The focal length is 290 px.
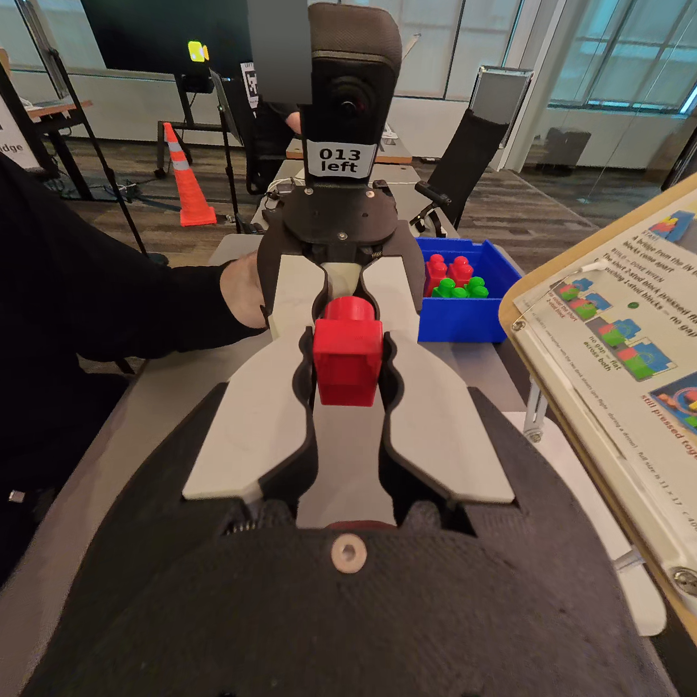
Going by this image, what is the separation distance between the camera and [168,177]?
349.7 centimetres

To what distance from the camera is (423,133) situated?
438.9 cm

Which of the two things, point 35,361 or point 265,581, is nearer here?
point 265,581

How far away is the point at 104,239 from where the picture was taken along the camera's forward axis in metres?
0.325

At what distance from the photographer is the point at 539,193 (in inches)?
150.07

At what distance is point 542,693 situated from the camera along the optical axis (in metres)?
0.037

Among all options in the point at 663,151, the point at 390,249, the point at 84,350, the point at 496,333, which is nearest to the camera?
the point at 390,249

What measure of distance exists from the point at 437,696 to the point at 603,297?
312 millimetres

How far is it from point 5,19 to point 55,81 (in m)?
3.754

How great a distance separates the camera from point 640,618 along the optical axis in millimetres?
262

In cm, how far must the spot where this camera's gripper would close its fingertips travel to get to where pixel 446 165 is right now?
155.3

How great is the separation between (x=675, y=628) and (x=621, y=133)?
659.5 centimetres

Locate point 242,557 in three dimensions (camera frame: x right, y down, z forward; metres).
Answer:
(-0.018, 0.035, 0.050)

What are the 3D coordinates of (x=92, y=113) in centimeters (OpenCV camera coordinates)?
(-353.8, -325.7, 404.5)

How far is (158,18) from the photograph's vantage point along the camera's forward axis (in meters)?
2.682

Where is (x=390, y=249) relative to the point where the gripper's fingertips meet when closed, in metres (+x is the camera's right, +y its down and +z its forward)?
(0.025, -0.054, 0.035)

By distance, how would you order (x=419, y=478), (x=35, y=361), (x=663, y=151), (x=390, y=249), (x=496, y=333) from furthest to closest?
1. (x=663, y=151)
2. (x=496, y=333)
3. (x=35, y=361)
4. (x=390, y=249)
5. (x=419, y=478)

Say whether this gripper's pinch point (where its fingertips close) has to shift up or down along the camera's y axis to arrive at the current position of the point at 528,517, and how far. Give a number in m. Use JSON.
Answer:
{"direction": "down", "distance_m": 0.042}

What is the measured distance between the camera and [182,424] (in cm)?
7.9

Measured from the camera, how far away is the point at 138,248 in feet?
7.546

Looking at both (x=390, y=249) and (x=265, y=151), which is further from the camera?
(x=265, y=151)

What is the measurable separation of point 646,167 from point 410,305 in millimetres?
7189

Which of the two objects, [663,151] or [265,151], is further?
[663,151]

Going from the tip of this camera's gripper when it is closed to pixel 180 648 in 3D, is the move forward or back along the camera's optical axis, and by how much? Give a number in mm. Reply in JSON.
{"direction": "back", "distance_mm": 105}

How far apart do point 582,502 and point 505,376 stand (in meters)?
0.190

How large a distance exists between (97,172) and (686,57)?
306.01 inches

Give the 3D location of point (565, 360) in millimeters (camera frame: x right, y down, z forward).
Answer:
(182, 10, 245)
